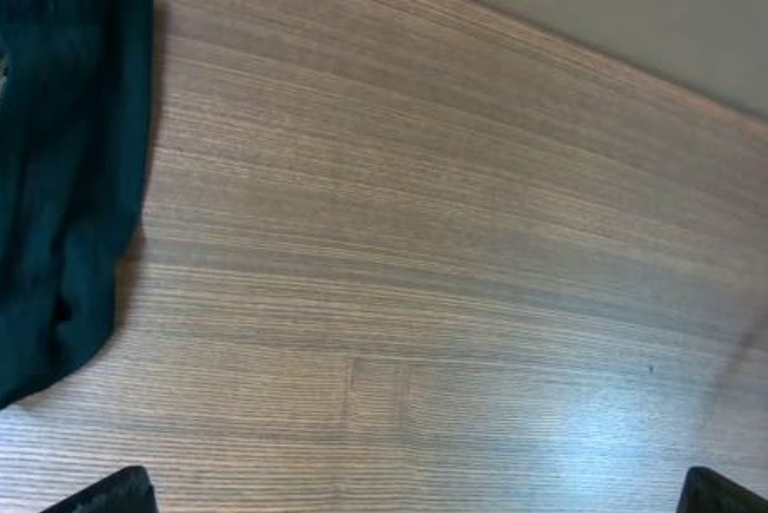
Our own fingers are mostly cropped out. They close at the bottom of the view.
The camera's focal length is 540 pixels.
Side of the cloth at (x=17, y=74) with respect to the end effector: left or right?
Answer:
Left
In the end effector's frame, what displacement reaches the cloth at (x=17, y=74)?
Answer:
174 mm left; 59 mm up; 179 mm forward
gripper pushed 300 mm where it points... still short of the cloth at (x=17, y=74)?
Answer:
No
